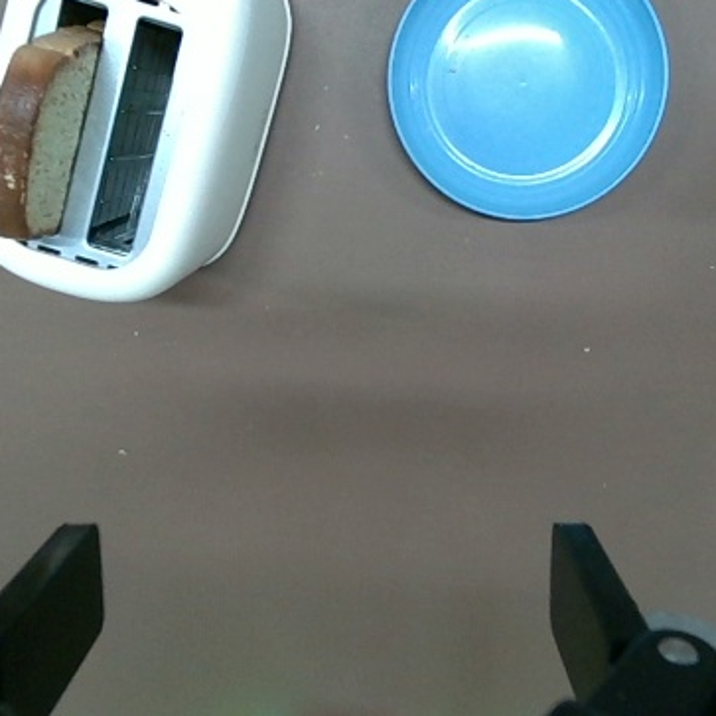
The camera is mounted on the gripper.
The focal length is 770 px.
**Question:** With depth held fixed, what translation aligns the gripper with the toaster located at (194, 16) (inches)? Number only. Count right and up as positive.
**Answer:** (-3.4, 6.5)

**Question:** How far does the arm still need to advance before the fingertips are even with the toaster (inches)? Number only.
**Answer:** 10.1

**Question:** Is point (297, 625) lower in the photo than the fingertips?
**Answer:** yep

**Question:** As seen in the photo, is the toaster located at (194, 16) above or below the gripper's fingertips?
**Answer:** above

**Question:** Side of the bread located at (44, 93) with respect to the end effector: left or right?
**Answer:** left

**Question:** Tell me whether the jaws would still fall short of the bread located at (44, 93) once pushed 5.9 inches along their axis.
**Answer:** yep

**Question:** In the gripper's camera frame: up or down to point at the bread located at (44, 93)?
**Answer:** up

